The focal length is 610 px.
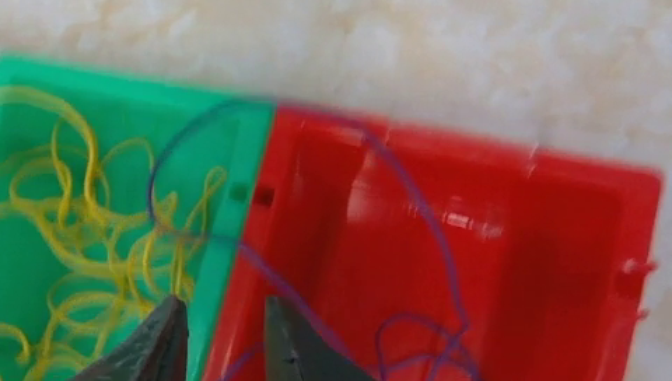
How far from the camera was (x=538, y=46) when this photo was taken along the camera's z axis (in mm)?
283

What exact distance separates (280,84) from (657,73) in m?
0.160

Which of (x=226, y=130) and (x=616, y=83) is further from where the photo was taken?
(x=616, y=83)

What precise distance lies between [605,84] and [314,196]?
0.452ft

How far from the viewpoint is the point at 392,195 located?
0.892ft

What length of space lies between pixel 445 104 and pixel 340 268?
0.285ft

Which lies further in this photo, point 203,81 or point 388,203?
point 203,81

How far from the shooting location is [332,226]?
0.895 ft

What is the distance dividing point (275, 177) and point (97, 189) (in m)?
0.124

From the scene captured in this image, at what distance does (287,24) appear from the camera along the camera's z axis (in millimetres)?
303

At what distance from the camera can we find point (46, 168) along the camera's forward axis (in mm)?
245

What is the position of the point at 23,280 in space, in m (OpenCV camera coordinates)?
(-0.139, 0.040, 0.250)

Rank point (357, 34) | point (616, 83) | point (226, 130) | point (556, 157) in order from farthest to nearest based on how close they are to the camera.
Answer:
point (357, 34) → point (616, 83) → point (226, 130) → point (556, 157)

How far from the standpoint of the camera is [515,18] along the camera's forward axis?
28.7 centimetres

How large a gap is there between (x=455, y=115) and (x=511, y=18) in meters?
0.050

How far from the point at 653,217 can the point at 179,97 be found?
155 mm

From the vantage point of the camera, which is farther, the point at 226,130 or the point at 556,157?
the point at 226,130

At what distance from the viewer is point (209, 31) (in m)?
0.309

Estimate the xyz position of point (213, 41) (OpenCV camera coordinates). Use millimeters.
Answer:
(-63, -76, 307)

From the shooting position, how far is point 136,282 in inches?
10.52

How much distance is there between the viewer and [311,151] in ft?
0.697

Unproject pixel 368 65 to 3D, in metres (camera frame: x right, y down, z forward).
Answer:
(0.014, -0.058, 0.292)

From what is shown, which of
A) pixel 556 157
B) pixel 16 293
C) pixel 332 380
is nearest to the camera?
pixel 332 380
